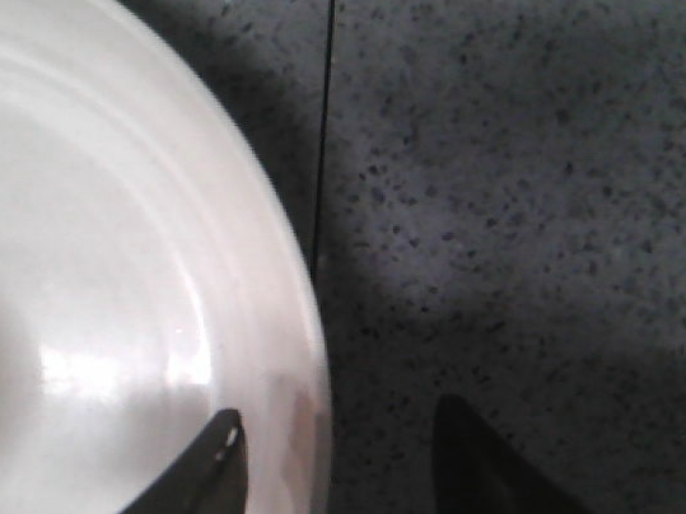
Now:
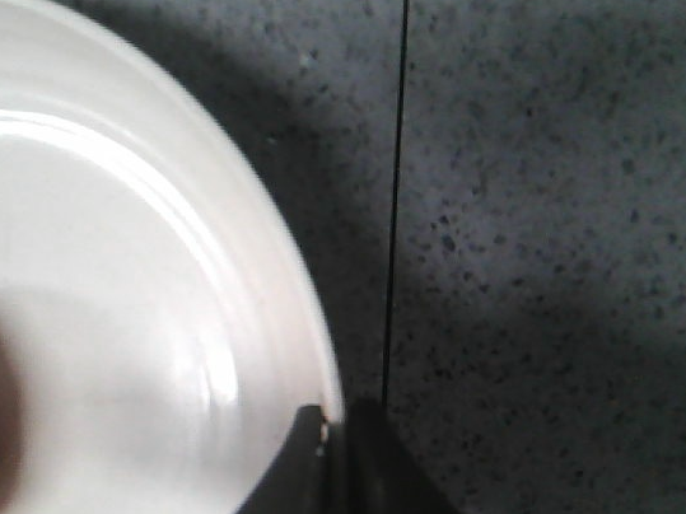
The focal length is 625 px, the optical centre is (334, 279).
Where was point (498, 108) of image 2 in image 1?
[429, 52]
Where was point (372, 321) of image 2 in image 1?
hidden
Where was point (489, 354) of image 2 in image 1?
[417, 312]
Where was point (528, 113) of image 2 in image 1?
[460, 58]
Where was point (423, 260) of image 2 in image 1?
[350, 212]
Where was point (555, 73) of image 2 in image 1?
[488, 16]
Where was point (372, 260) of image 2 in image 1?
[296, 211]
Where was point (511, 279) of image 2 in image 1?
[440, 233]
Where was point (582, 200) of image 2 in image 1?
[514, 150]
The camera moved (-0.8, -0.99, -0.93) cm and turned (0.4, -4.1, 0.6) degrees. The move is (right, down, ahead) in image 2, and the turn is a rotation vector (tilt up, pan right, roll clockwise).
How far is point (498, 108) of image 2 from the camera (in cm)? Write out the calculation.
Match in image 1: (429, 52)
Lens distortion: small
Without the rotation = (429, 52) rotated by (-0.4, 4.1, -0.6) degrees = (473, 53)
Shift in y = 53 - 108 = -55 px
Pixels from centre = 53 - 279 = -226 px
Depth = (focal length · move down - pixels from centre · move ahead) / shift = (625 · (-0.99) - (-226) · (-0.93)) / (-55) = (-618.75 - 210.18) / (-55) = -828.93 / (-55) = 15.1 cm
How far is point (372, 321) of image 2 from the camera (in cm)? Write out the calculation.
Match in image 1: hidden, so can't triangulate
Depth by eye ≈ 15.6 cm
